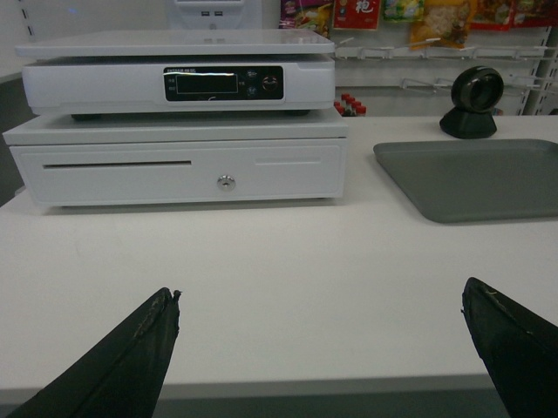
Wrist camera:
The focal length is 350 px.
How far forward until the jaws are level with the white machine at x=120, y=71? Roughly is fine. About 35 cm
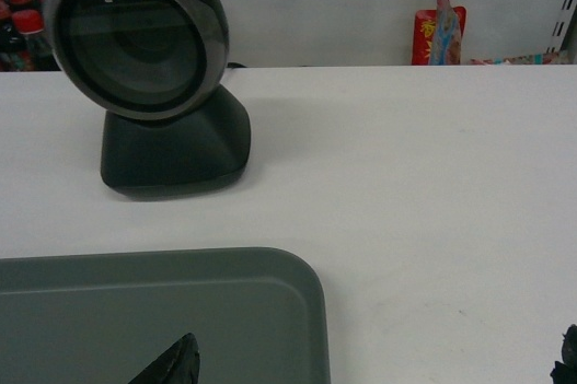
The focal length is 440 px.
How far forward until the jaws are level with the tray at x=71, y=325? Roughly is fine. About 10 cm
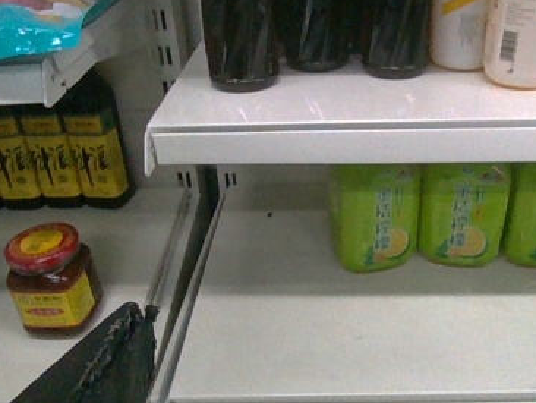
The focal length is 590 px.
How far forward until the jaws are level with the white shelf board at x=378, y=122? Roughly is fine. About 36 cm
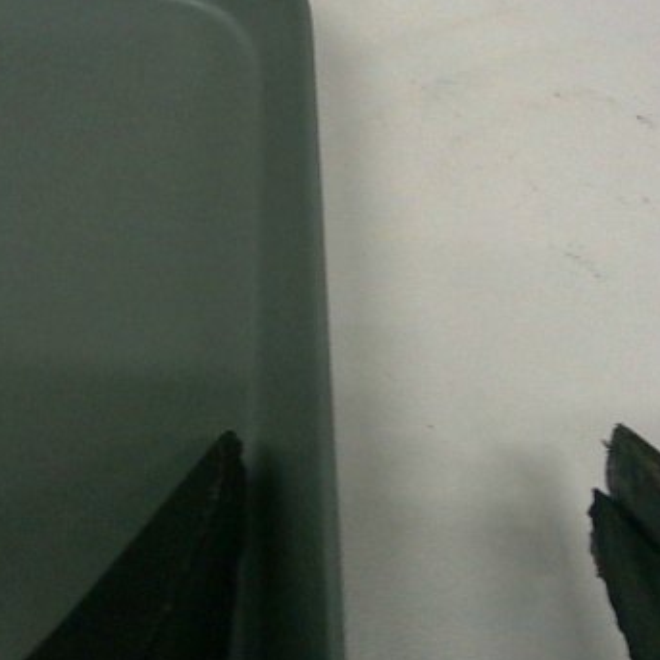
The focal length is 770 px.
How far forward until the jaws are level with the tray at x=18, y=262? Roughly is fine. About 2 cm
